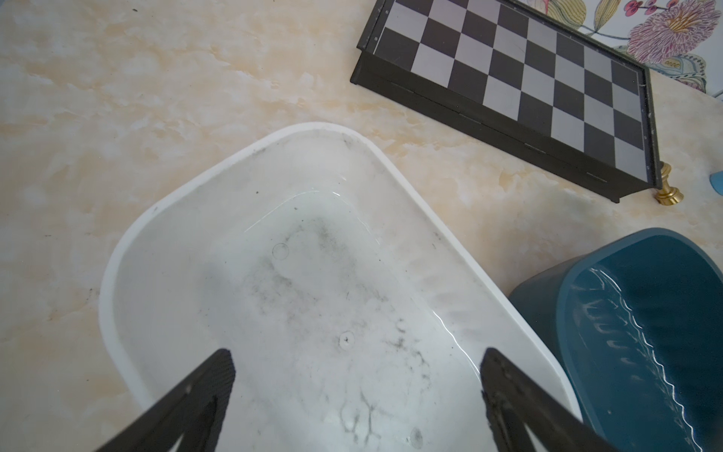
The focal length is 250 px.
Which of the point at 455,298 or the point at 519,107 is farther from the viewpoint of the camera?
the point at 519,107

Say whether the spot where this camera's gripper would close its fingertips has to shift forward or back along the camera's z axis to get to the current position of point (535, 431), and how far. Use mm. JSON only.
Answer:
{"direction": "back", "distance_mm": 26}

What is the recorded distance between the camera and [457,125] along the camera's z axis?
0.256m

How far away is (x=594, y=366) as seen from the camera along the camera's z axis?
0.213 meters

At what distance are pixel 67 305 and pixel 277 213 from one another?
14.0 cm

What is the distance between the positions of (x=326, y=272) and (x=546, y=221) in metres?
0.222

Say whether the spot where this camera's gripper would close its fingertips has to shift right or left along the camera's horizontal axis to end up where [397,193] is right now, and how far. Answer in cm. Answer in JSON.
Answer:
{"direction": "right", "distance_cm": 2.5}

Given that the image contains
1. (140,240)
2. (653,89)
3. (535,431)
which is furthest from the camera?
(653,89)

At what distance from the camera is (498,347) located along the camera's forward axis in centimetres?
16.9

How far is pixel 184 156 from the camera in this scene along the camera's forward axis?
0.202 metres

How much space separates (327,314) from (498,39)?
0.298 m

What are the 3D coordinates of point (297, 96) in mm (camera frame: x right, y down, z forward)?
(-58, -109, 237)

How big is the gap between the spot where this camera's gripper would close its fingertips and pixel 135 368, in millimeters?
97

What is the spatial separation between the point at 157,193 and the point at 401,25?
0.250 meters

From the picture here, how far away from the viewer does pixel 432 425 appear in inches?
7.10

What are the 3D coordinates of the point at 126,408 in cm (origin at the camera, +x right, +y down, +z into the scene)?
(-14.0, 10.6, 15.2)

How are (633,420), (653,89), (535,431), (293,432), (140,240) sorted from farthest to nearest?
(653,89), (633,420), (293,432), (140,240), (535,431)

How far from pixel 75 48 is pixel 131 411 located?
267 millimetres

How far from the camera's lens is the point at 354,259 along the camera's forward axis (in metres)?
0.203

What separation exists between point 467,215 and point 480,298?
0.308 feet

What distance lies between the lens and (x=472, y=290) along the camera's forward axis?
0.163m

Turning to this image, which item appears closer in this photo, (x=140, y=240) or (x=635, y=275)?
(x=140, y=240)

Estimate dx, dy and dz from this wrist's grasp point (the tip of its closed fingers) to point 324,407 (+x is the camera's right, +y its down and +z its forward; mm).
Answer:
(-24, 68, 76)

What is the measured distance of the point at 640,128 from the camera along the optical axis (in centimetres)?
26.1

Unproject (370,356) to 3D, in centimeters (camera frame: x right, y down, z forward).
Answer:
(0.9, 9.3, 18.5)

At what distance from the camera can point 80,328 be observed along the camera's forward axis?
0.159m

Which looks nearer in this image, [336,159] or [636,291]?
[336,159]
